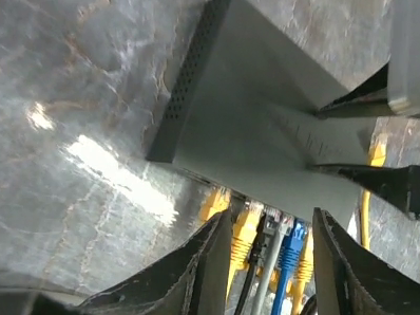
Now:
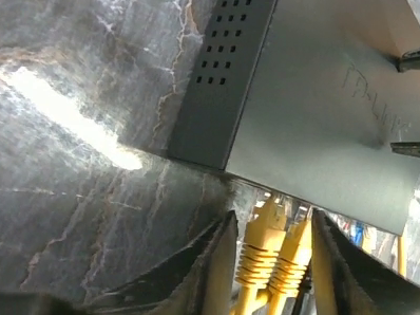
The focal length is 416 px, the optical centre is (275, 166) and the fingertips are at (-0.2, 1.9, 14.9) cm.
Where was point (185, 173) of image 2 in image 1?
[160, 170]
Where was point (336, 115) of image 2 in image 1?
[258, 139]
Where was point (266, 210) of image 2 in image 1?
[213, 198]
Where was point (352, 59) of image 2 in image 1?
[271, 109]
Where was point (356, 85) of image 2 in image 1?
[276, 122]
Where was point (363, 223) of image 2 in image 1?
[297, 218]
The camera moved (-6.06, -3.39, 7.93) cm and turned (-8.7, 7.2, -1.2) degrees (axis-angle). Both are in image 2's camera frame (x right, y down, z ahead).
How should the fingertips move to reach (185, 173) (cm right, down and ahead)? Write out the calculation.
In image 1: (160, 170)
Lens distortion: small
Corrected for the turn = (160, 170) rotated by (8.7, -7.2, 1.2) degrees = (100, 102)
Disparity in x = 100 - 185 = -85 px
Pixels from centre = 100 - 275 = -175 px
Depth = (focal length × move right - pixels from centre × move ahead) / disparity = (416 × (-6.06) - (-175) × 7.93) / (-85) = (-2520.96 - (-1387.75)) / (-85) = -1133.21 / (-85) = 13.3 cm
Right of the camera = (x - centre x) × depth / focal length = (185 - 275) × 13.3 / 416 = -2.9 cm
Down from the camera = (y - centre y) × depth / focal length = (173 - 166) × 13.3 / 416 = 0.2 cm
Offset = (right, down, depth) - fingertips = (-2.9, 0.2, 13.3) - (-0.2, 1.9, 14.9) = (-2.7, -1.7, -1.6) cm
Would the fingertips close on that exact spot? no
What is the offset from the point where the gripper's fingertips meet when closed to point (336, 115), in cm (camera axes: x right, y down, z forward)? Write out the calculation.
In image 1: (258, 139)
Lens distortion: small
Corrected for the turn = (258, 139) rotated by (8.7, -7.2, 1.2) degrees = (205, 73)
Disparity in x = 205 - 336 = -131 px
Pixels from centre = 205 - 275 = -70 px
Depth = (focal length × move right - pixels from centre × move ahead) / disparity = (416 × (-6.06) - (-70) × 7.93) / (-131) = (-2520.96 - (-555.1)) / (-131) = -1965.86 / (-131) = 15.0 cm
Right of the camera = (x - centre x) × depth / focal length = (336 - 275) × 15.0 / 416 = 2.2 cm
Down from the camera = (y - centre y) × depth / focal length = (115 - 166) × 15.0 / 416 = -1.8 cm
Offset = (right, down, depth) - fingertips = (2.2, -1.8, 15.0) - (-0.2, 1.9, 14.9) = (2.4, -3.7, 0.1) cm
Would the fingertips close on that exact spot? no
